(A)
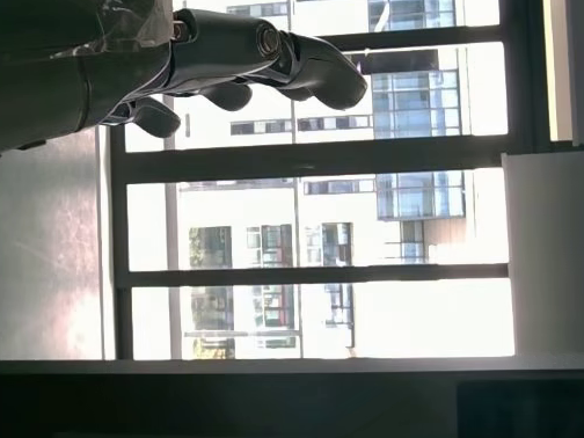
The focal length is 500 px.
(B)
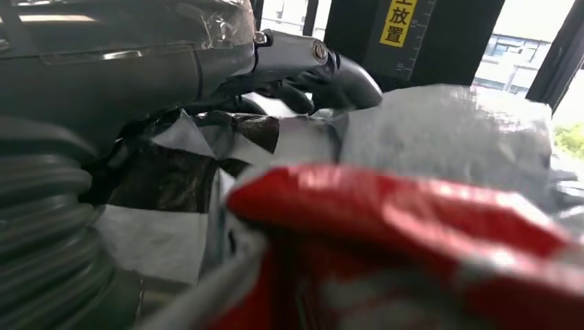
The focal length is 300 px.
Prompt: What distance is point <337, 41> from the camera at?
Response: 28.2 centimetres

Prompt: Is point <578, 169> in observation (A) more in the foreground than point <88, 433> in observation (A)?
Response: no

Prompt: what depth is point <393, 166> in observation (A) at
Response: 190.9 centimetres

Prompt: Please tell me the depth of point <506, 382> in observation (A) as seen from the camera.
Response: 34.6 centimetres

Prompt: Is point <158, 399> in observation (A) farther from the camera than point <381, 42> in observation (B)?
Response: yes

